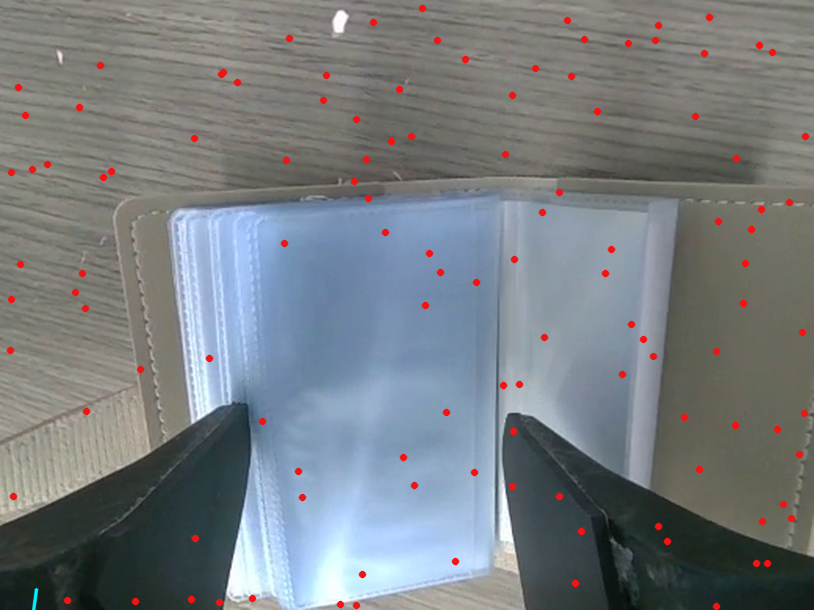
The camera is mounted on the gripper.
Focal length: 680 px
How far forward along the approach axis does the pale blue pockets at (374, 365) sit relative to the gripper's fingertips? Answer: 0.9 cm
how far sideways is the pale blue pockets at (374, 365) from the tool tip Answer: 0.1 cm right
